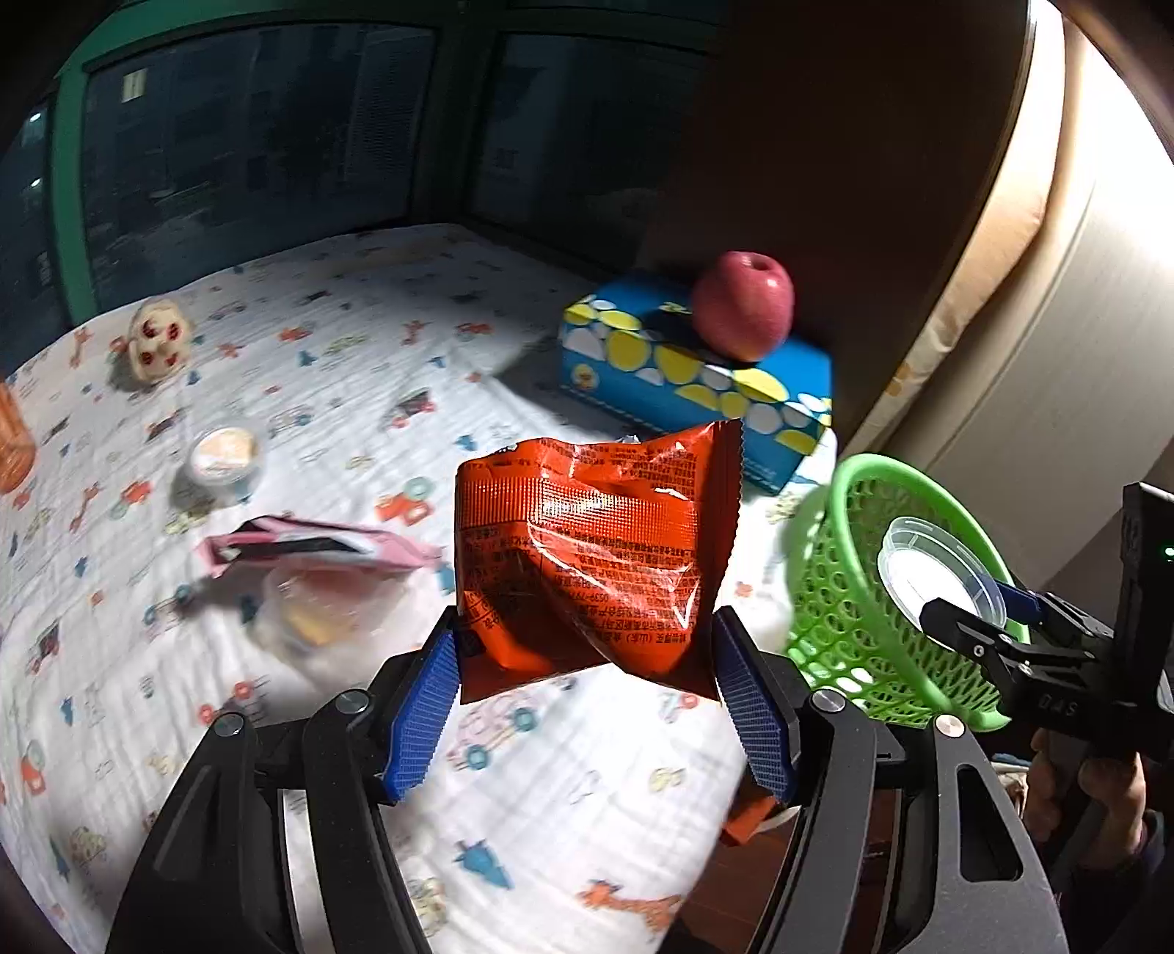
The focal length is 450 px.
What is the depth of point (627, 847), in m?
0.169
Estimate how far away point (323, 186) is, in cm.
47.5
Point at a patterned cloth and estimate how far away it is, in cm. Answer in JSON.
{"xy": [564, 820], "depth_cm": 17.5}
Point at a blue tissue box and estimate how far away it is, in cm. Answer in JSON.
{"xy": [633, 352], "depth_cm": 33.3}
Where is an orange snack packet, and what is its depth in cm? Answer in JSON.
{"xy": [593, 555], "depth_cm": 10.6}
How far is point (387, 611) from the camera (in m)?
0.231
